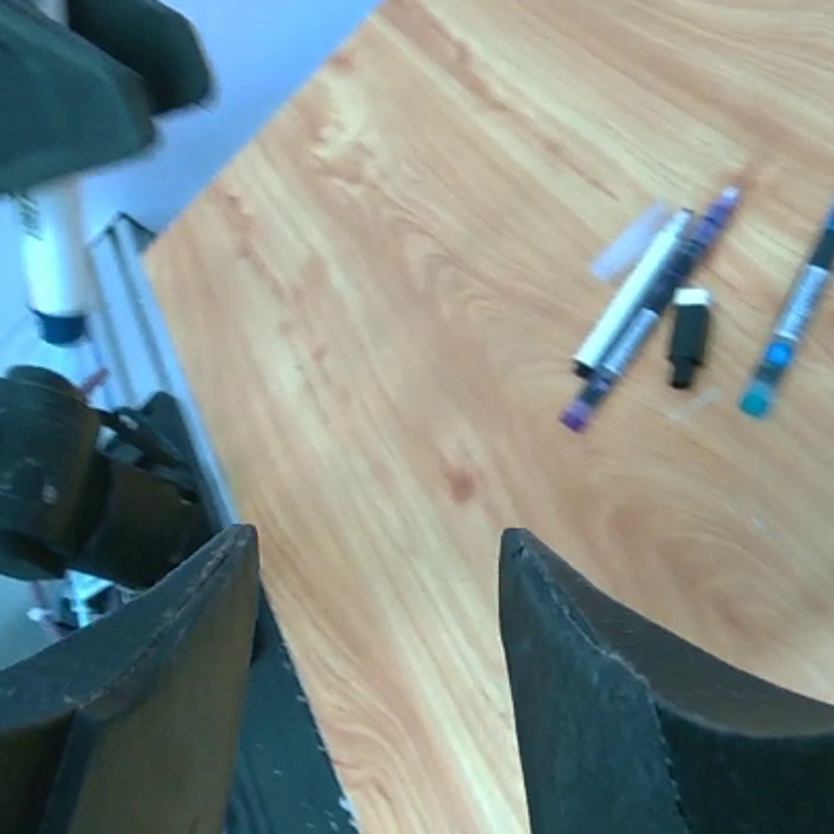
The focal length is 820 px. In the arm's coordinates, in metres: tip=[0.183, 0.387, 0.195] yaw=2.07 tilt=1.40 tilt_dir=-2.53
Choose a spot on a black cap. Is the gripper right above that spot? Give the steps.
Black cap: at (686, 334)
Spot straight below the gripper: (653, 703)
Error right in the image ≈ 0.038 m
Error up in the image ≈ 0.133 m
Image right, in the arm's axes = (cos(yaw), sin(yaw)) = (cos(2.07), sin(2.07)) = (-0.479, 0.878)
Image up, in the arm's axes = (-sin(yaw), cos(yaw)) = (-0.878, -0.479)
Move = error right × image right + error up × image up = 0.038 × (-0.479, 0.878) + 0.133 × (-0.878, -0.479) = (-0.135, -0.030) m
New position = tip + move = (0.183, 0.387) + (-0.135, -0.030) = (0.048, 0.357) m
Length of the move = √((-0.135)² + (-0.030)²) = 0.138 m
Lined up (within 0.02 m)? 0.138 ≥ 0.02, so no
